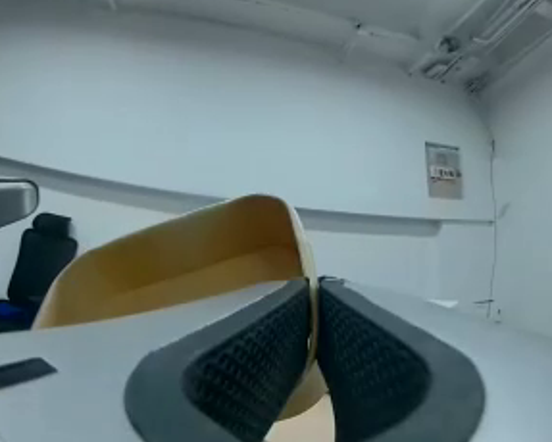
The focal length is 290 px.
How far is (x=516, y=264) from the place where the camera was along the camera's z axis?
2.37 metres

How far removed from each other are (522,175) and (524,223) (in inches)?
19.03

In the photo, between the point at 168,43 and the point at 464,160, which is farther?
the point at 464,160

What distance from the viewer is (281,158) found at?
7.645ft

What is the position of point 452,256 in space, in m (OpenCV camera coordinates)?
(1.691, 0.432, 2.596)

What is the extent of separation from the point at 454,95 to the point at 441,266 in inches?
74.77

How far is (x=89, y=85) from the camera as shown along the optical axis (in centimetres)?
210.1

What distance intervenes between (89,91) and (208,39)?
115.0 cm

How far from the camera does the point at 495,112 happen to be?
2533 millimetres

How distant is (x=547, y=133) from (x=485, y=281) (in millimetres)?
1600

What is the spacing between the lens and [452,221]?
8.520ft

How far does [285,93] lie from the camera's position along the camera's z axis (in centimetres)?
235.8

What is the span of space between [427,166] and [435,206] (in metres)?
0.40

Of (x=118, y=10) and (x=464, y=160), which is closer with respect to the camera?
(x=118, y=10)

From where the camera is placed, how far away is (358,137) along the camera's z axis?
2440 mm

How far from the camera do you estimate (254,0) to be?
190.5 centimetres

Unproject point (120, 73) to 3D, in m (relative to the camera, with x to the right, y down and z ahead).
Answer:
(-1.386, -1.164, 2.144)

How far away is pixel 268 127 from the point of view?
2322mm

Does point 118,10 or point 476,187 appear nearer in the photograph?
point 118,10

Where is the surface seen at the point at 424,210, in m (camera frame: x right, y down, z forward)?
(1.360, -0.043, 2.508)

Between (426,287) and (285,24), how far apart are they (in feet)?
9.28
